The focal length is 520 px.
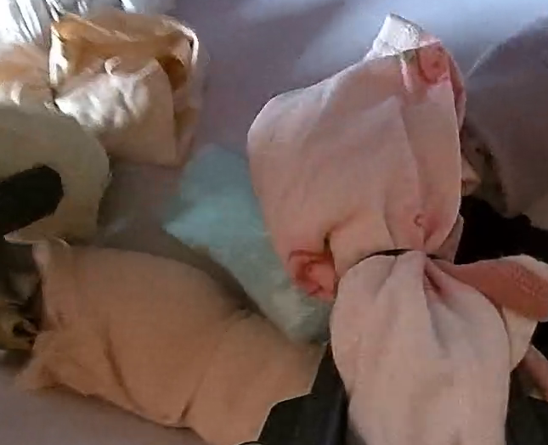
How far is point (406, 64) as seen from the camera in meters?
0.12

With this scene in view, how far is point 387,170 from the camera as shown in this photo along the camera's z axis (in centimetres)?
11.3

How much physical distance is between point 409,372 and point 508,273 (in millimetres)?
31

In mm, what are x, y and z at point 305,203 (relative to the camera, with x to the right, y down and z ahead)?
(7, -4, 117)

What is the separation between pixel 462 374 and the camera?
86 millimetres

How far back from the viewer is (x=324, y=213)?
0.12 m

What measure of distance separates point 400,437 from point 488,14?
18.2 centimetres

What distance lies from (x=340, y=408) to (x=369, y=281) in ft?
0.09

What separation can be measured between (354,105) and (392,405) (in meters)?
0.07

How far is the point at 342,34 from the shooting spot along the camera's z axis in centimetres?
22.5

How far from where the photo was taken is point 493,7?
0.20 meters

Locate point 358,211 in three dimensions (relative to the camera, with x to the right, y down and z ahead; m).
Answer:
(0.018, -0.002, 0.114)

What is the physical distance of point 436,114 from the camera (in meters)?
0.11

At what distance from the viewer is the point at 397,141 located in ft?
0.38

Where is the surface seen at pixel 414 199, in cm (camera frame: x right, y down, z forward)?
(3.0, -0.5, 11.1)

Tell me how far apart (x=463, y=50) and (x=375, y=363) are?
0.516ft

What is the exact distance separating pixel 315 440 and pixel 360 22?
0.622ft

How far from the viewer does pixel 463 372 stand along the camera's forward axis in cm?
8.6
